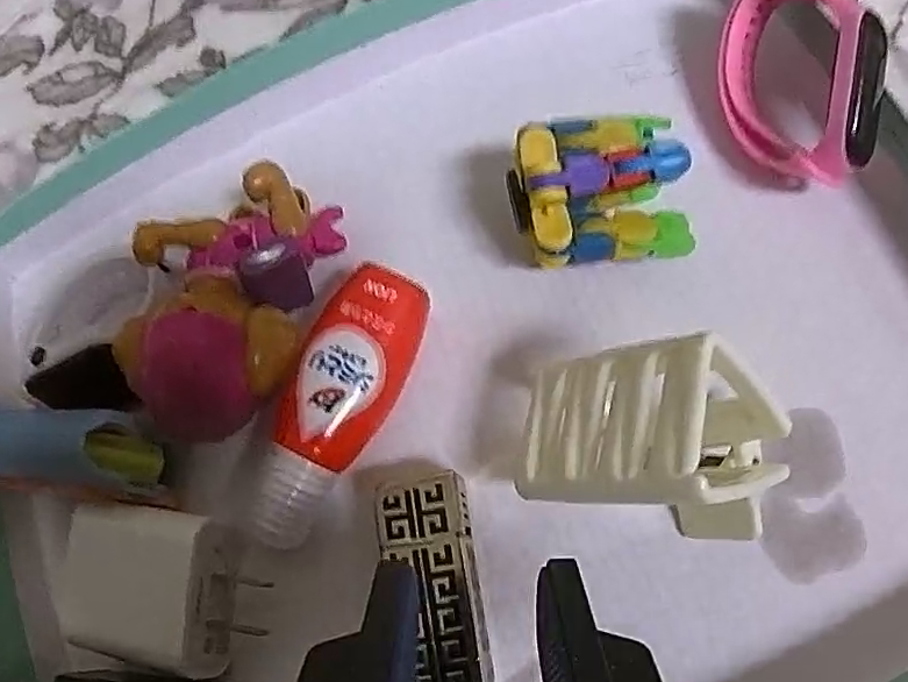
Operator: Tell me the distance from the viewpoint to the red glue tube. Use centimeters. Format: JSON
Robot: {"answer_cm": 17.4}
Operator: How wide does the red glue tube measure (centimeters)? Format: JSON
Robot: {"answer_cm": 2.5}
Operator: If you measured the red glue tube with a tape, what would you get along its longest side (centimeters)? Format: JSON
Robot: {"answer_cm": 7.5}
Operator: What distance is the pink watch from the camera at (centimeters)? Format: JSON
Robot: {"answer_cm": 15.0}
